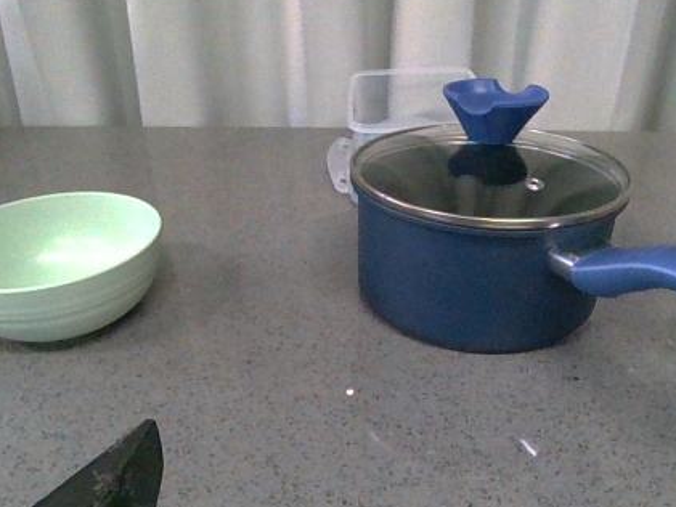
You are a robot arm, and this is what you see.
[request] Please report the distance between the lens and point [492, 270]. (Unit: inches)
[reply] 13.5 inches.
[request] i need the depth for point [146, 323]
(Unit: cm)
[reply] 41.3 centimeters.
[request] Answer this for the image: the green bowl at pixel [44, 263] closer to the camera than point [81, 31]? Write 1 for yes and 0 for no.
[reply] 1
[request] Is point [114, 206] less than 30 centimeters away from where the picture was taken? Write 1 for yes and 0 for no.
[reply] 0
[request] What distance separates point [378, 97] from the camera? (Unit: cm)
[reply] 76.2 centimeters.
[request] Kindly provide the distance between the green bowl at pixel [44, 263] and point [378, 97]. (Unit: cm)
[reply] 44.4 centimeters.
